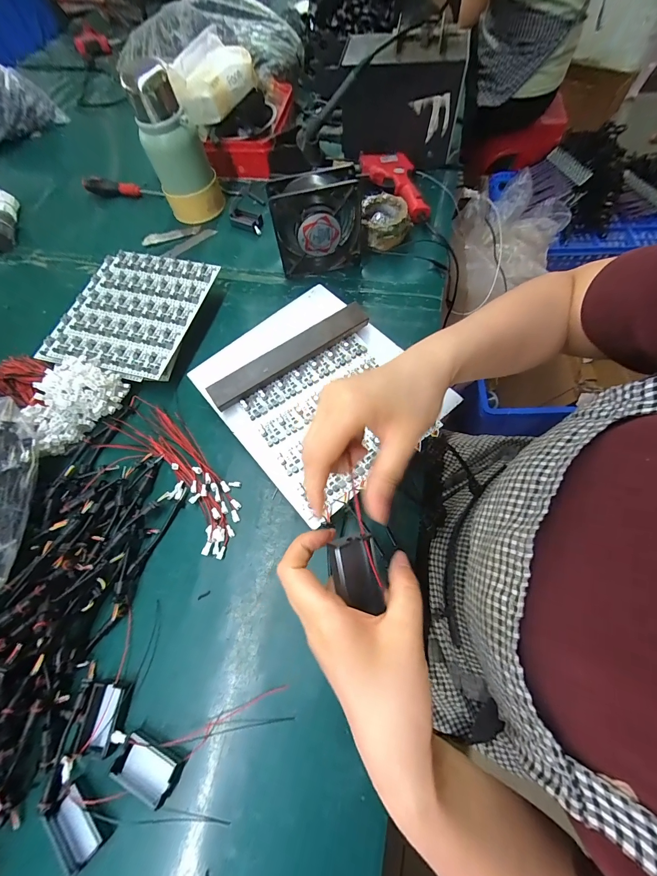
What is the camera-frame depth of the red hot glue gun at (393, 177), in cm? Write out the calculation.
Edges: (360, 155), (428, 217)
True size across the view ≈ 15.2 cm
Size in the image = √((428 − 360)² + (217 − 155)²) = 92 px
Focal length ≈ 330 px
Distance from the camera = focal length × true size / size in the image = 330 × 15.2 / 92 = 54.5 cm
